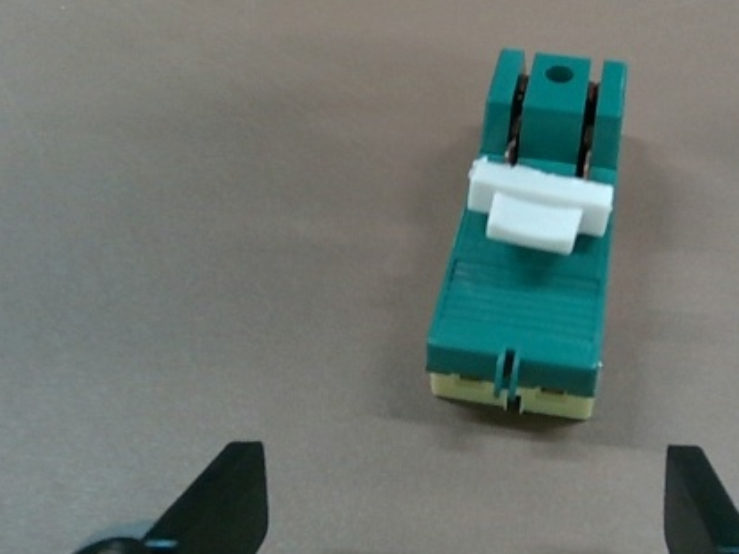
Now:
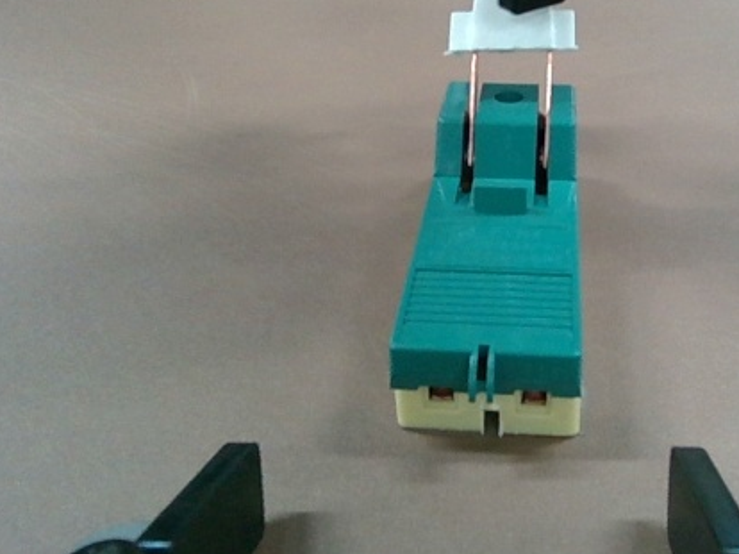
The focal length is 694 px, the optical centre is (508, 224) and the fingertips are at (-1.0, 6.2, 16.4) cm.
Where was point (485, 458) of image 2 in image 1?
[505, 433]
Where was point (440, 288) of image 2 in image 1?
[476, 282]
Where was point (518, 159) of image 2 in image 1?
[561, 143]
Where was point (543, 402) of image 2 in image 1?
[560, 395]
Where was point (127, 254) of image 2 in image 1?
[186, 188]
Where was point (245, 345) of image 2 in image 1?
[295, 298]
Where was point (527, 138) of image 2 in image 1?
[572, 125]
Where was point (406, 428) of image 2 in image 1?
[438, 396]
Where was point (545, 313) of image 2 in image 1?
[570, 320]
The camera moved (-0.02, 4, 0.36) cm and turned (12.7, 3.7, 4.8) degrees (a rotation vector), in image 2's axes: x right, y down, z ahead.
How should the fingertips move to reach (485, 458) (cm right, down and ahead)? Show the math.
Same point in image 1: (505, 433)
Lens distortion: small
With the camera's turn undone = (505, 433) rotated by (-12.7, -3.7, -4.8) degrees = (484, 618)
Parallax in y = 618 - 458 = 160 px
Pixels from centre = 618 - 224 = 394 px
Depth = (focal length × move down - pixels from centre × move ahead) / parallax = (694 × 4 - 394 × 0.36) / 160 = (2776 - 141.84) / 160 = 2634.16 / 160 = 16.5 cm
Right of the camera = (x - centre x) × depth / focal length = (485 - 508) × 16.5 / 694 = -0.5 cm
Down from the camera = (y - centre y) × depth / focal length = (458 - 224) × 16.5 / 694 = 5.6 cm
Offset = (right, down, depth) - fingertips = (-0.5, 5.6, 16.5) - (-1.0, 6.2, 16.4) = (0.5, -0.6, 0.1) cm
Between the fingers? yes
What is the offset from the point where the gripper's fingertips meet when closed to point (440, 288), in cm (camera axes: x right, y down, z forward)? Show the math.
Same point in image 1: (476, 282)
Lens distortion: small
With the camera's turn undone = (476, 282) rotated by (-12.7, -3.7, -4.8) degrees = (440, 448)
Parallax in y = 448 - 288 = 160 px
Pixels from centre = 448 - 224 = 224 px
Depth = (focal length × move down - pixels from centre × move ahead) / parallax = (694 × 4 - 224 × 0.36) / 160 = (2776 - 80.64) / 160 = 2695.36 / 160 = 16.8 cm
Right of the camera = (x - centre x) × depth / focal length = (440 - 508) × 16.8 / 694 = -1.6 cm
Down from the camera = (y - centre y) × depth / focal length = (288 - 224) × 16.8 / 694 = 1.5 cm
Offset = (right, down, depth) - fingertips = (-1.6, 1.5, 16.8) - (-1.0, 6.2, 16.4) = (-0.6, -4.7, 0.4) cm
Between the fingers? no
